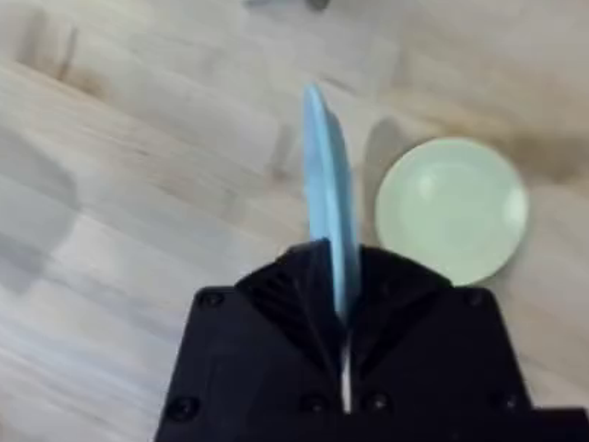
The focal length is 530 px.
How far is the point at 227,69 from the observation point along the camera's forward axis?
1.397 feet

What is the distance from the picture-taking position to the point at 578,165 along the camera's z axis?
1.278ft

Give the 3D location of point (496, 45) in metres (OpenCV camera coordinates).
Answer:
(0.153, -0.133, 0.390)

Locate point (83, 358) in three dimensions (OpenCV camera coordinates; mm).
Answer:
(-177, 116, 468)

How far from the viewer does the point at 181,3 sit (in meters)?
0.427

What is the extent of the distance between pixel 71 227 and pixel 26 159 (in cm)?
6.8

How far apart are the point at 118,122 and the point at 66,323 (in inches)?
6.90

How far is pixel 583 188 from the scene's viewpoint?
39.0 centimetres

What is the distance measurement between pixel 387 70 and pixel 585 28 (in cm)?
15.0

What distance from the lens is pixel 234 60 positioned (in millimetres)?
424

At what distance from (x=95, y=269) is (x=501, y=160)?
0.340 meters

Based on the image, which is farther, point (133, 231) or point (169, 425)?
point (133, 231)

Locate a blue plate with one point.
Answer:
(326, 194)

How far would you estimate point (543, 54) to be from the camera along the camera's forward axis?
15.17 inches

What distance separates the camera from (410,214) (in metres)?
0.408

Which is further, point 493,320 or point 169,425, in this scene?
point 493,320

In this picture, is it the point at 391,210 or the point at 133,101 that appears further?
the point at 133,101

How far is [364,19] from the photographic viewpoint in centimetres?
40.5
